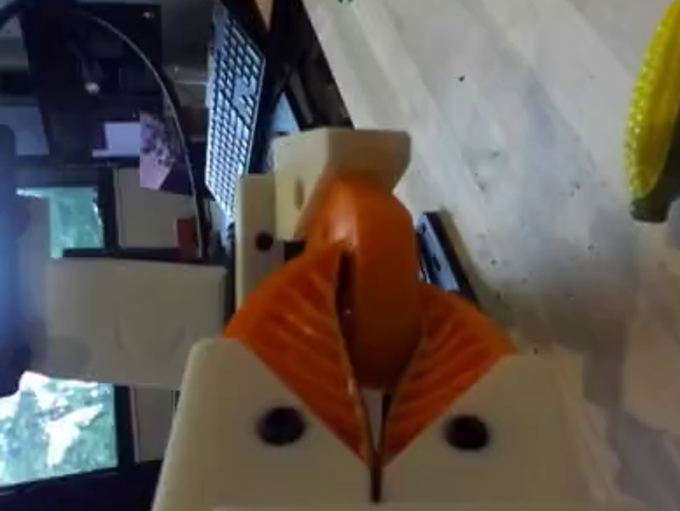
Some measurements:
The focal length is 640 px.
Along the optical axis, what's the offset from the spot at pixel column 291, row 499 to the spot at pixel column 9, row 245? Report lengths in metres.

0.164 metres

